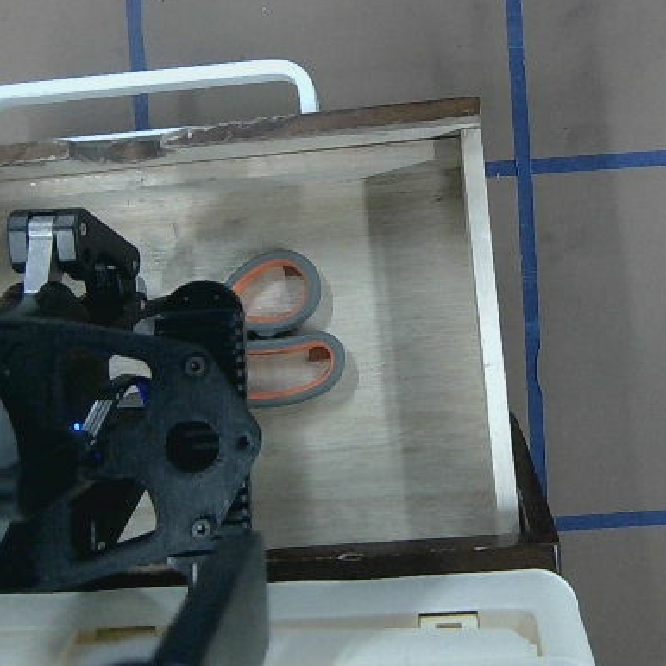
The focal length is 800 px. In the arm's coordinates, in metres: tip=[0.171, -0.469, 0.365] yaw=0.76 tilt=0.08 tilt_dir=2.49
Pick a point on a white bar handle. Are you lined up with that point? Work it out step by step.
White bar handle: at (0, 97)
Going straight down, the gripper lands at: (477, 372)
Gap right in the picture ≈ -0.229 m
Gap up in the picture ≈ 0.134 m
Picture right, in the arm's axes = (cos(yaw), sin(yaw)) = (cos(0.76), sin(0.76)) = (0.725, 0.689)
Picture up, in the arm's axes = (-sin(yaw), cos(yaw)) = (-0.689, 0.725)
Move = gap right × picture right + gap up × picture up = -0.229 × (0.725, 0.689) + 0.134 × (-0.689, 0.725) = (-0.258, -0.061) m
New position = tip + move = (0.171, -0.469) + (-0.258, -0.061) = (-0.087, -0.530) m
Length of the move = √((-0.258)² + (-0.061)²) = 0.265 m
Lined up (within 0.02 m)? 0.265 ≥ 0.02, so no
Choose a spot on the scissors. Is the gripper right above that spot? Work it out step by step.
Scissors: at (276, 287)
Going straight down, the gripper lands at: (477, 372)
Gap right in the picture ≈ -0.103 m
Gap up in the picture ≈ 0.038 m
Picture right, in the arm's axes = (cos(yaw), sin(yaw)) = (cos(0.76), sin(0.76)) = (0.725, 0.689)
Picture up, in the arm's axes = (-sin(yaw), cos(yaw)) = (-0.689, 0.725)
Move = gap right × picture right + gap up × picture up = -0.103 × (0.725, 0.689) + 0.038 × (-0.689, 0.725) = (-0.101, -0.043) m
New position = tip + move = (0.171, -0.469) + (-0.101, -0.043) = (0.070, -0.512) m
Length of the move = √((-0.101)² + (-0.043)²) = 0.110 m
Lined up (within 0.02 m)? 0.110 ≥ 0.02, so no
